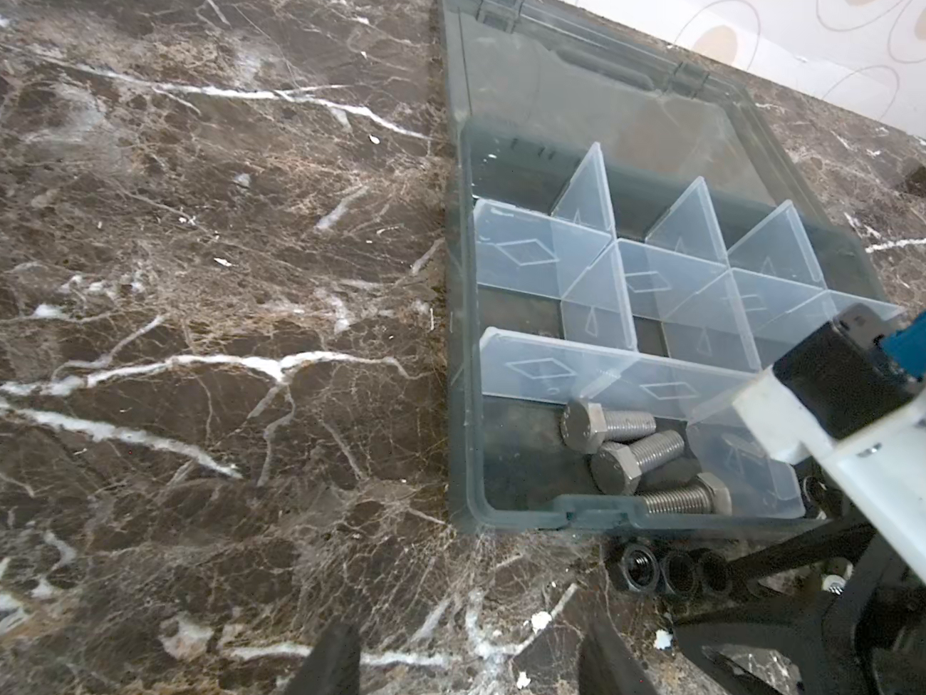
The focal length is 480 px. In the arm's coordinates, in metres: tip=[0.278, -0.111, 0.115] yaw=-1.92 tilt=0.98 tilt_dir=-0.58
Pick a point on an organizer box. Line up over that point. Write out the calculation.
Organizer box: pixel (529, 521)
Spot straight below the gripper: (373, 653)
Gap right in the image ≈ 0.046 m
Gap up in the image ≈ 0.039 m
Image right, in the arm's axes = (cos(yaw), sin(yaw)) = (cos(-1.92), sin(-1.92)) = (-0.342, -0.940)
Image up, in the arm's axes = (-sin(yaw), cos(yaw)) = (0.940, -0.342)
Move = gap right × image right + gap up × image up = 0.046 × (-0.342, -0.940) + 0.039 × (0.940, -0.342) = (0.021, -0.057) m
Target = tip + move = (0.278, -0.111) + (0.021, -0.057) = (0.299, -0.168) m
Length of the move = √(0.021² + (-0.057)²) = 0.061 m
Lined up before moving (within 0.02 m)? 0.061 ≥ 0.02, so no
